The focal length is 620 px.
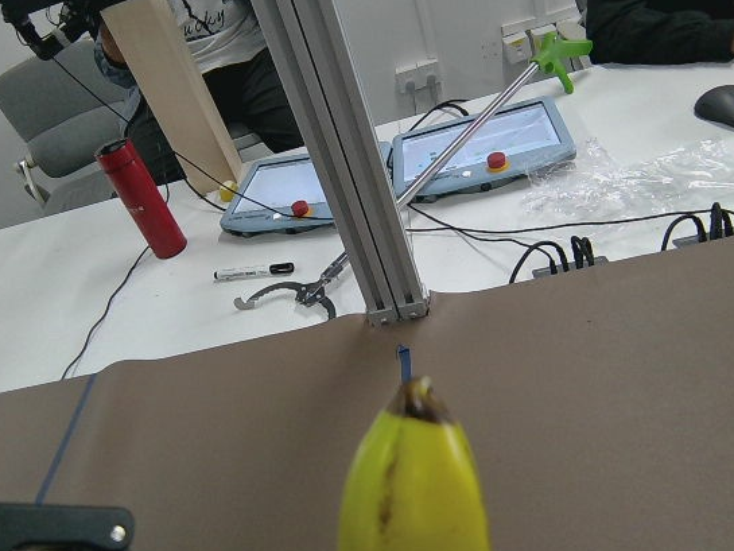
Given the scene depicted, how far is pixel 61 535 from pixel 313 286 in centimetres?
66.4

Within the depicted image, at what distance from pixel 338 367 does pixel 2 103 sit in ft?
7.248

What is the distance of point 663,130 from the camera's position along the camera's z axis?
100.4 centimetres

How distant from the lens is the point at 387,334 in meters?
0.681

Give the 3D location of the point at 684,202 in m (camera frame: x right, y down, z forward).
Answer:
(0.427, -0.098, 0.845)

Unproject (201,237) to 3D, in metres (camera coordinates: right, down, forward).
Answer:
(-0.312, -0.071, 1.165)

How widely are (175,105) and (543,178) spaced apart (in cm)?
70.6

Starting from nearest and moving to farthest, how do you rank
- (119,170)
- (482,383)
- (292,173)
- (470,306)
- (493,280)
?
(482,383)
(470,306)
(493,280)
(119,170)
(292,173)

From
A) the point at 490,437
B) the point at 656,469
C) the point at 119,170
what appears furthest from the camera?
the point at 119,170

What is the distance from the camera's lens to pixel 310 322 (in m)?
0.886

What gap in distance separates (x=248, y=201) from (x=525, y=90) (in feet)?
1.919

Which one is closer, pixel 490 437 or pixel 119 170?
pixel 490 437

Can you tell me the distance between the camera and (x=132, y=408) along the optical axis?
710 millimetres

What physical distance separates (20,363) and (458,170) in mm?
790

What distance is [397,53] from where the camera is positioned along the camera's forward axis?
2424 mm

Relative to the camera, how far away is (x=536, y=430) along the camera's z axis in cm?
54.2

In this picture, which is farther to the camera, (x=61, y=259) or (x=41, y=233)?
(x=41, y=233)

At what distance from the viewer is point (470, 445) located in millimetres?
550

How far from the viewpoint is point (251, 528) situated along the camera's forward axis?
54.9 cm

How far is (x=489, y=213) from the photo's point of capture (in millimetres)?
963

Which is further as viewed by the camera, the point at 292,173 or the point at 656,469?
the point at 292,173

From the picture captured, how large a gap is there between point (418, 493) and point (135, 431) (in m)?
0.628

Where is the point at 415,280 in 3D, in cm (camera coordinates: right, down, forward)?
(5.0, 0.6, 64.8)
